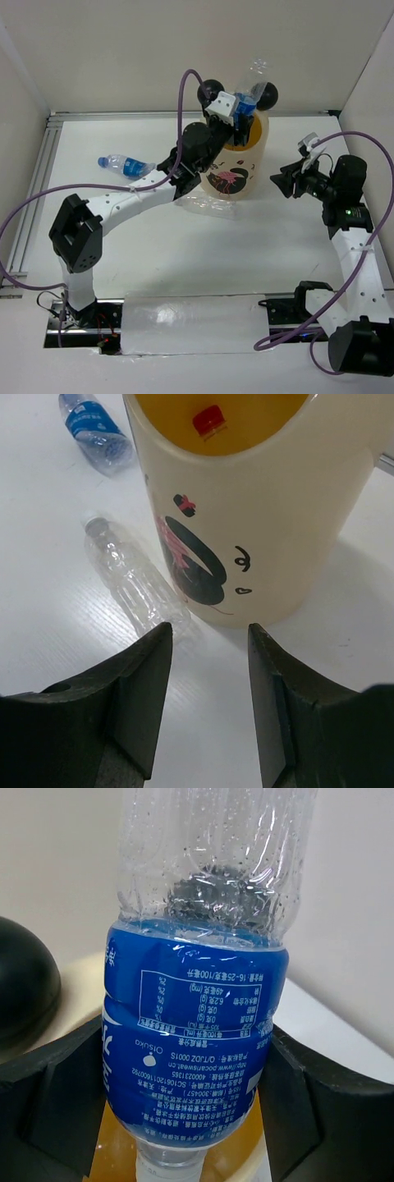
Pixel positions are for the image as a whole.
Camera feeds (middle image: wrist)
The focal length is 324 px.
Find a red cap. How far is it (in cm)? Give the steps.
Location: (208, 420)
Edge pixels: (195, 428), (221, 412)
Size in pixels = √((221 - 195)² + (428 - 412)²) = 31 px
True size ≈ 3.1 cm
Depth = focal length · true size / size in pixels = 324 · 3.1 / 31 = 32.4 cm
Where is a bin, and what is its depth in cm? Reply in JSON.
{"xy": [281, 517], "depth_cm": 21.0}
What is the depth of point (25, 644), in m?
0.394
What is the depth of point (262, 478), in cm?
17.9
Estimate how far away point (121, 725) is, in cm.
7.8
